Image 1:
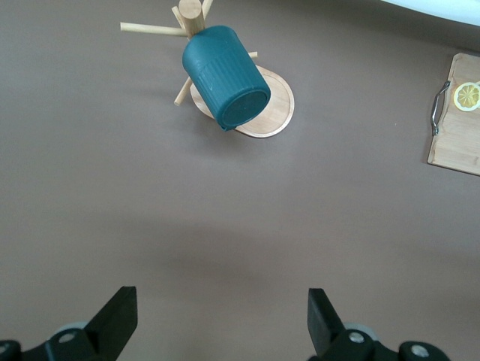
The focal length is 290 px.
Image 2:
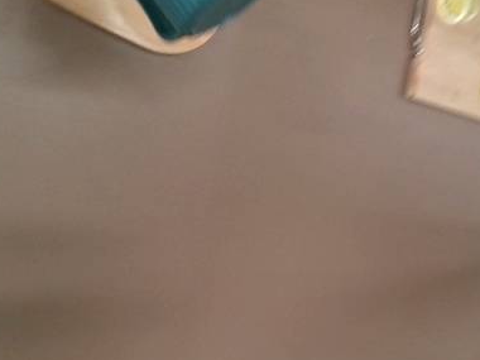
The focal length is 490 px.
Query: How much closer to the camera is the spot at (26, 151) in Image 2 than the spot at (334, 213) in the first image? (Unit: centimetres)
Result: 12 cm
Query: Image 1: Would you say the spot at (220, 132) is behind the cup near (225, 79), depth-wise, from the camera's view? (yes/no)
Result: Yes
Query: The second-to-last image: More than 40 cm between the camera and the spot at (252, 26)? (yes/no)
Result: Yes
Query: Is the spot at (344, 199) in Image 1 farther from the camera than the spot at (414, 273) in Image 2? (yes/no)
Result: No
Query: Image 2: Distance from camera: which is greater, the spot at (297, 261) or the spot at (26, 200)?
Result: The spot at (297, 261)
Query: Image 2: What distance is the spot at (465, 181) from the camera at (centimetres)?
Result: 84 cm
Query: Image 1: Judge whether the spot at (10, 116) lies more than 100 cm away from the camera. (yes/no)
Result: No
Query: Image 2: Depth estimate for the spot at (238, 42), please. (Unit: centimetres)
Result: 60 cm
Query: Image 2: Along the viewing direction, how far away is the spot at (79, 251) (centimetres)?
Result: 55 cm
